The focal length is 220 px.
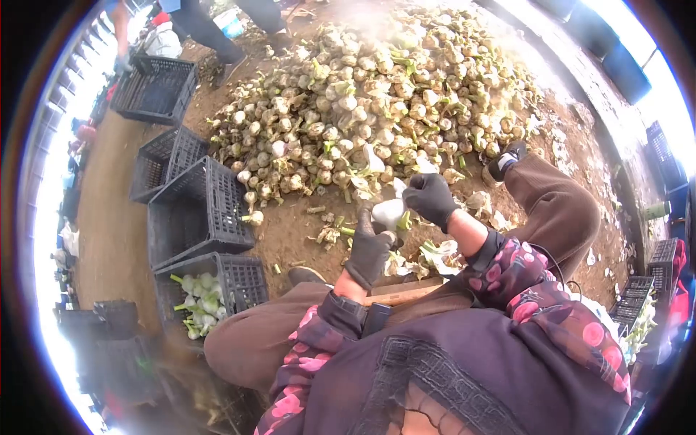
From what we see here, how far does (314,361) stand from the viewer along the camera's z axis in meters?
0.28

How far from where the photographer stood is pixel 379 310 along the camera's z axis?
337 millimetres

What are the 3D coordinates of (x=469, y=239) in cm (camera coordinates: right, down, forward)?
(17.1, 2.5, 33.4)

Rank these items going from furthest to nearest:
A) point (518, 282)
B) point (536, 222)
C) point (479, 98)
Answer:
point (479, 98)
point (536, 222)
point (518, 282)

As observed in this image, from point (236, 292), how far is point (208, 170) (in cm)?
39.8

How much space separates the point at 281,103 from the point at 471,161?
0.68 m

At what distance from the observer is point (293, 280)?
697mm

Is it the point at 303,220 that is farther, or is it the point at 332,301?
the point at 303,220

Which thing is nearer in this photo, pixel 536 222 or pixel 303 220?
pixel 536 222

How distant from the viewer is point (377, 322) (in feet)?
1.09

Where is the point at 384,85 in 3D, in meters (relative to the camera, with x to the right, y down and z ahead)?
(0.064, -0.426, 0.585)

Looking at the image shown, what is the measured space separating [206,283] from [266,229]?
342 millimetres

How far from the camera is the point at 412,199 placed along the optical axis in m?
0.36

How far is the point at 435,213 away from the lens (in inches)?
14.02

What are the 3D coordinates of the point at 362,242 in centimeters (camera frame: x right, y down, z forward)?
(-0.2, 2.8, 35.9)

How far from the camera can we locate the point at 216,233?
551 millimetres

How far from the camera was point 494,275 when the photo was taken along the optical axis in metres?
0.30

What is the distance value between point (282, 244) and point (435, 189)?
578 millimetres

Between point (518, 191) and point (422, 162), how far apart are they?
30.2 cm

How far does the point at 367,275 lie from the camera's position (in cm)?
34.8

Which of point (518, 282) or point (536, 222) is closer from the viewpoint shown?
point (518, 282)

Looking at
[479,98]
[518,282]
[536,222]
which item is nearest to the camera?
[518,282]

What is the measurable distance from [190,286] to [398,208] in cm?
90.4
